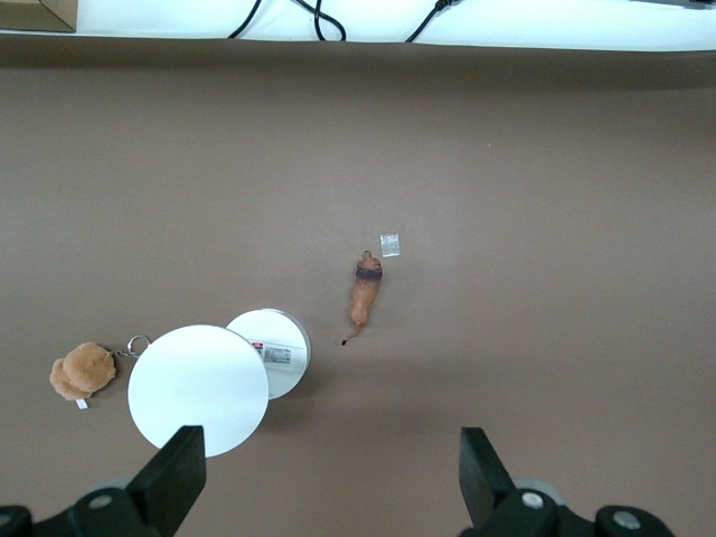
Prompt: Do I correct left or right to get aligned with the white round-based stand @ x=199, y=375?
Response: left

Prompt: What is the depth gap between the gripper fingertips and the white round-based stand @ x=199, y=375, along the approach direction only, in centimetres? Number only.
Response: 20.7

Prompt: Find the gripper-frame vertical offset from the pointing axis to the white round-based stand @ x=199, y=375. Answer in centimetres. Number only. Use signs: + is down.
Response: 4.4

